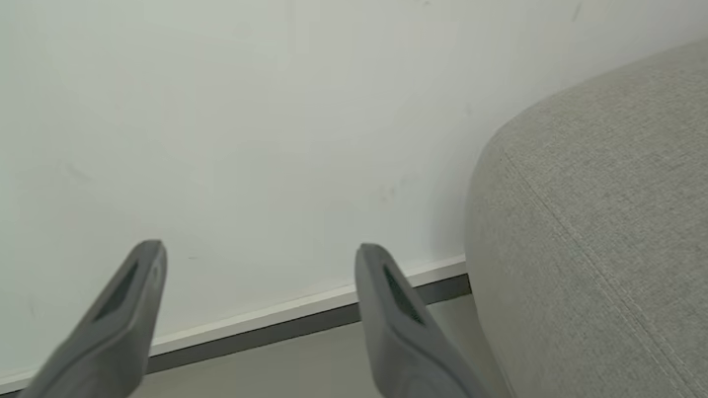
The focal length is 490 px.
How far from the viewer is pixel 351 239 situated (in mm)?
660

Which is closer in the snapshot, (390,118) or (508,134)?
(508,134)

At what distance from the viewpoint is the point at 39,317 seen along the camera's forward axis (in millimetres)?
669

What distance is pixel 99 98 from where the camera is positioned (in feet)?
1.68

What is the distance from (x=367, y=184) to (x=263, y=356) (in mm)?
326

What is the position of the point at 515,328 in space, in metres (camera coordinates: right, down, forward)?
(0.118, 0.096, 0.375)

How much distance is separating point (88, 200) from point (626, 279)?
0.57 metres

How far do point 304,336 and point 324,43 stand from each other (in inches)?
17.33

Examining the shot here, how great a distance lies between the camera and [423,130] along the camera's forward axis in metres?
0.59

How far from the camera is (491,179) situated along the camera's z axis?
42.3 centimetres

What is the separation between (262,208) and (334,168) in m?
0.11

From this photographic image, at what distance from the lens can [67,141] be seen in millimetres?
531

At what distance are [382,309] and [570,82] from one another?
56.5 cm

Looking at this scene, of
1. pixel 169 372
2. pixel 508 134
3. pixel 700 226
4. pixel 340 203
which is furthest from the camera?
pixel 169 372

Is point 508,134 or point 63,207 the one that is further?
point 63,207

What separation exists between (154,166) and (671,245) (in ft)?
1.66

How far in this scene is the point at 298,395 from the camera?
65.7 centimetres

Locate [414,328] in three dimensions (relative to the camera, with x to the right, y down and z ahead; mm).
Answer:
(10, 22, 83)

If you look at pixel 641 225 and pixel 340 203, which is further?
pixel 340 203

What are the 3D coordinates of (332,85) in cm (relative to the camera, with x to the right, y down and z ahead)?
(-2.6, -12.7, 54.6)

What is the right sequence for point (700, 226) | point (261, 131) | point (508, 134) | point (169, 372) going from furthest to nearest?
1. point (169, 372)
2. point (261, 131)
3. point (508, 134)
4. point (700, 226)

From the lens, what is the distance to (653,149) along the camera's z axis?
328 millimetres

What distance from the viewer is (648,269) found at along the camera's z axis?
274mm
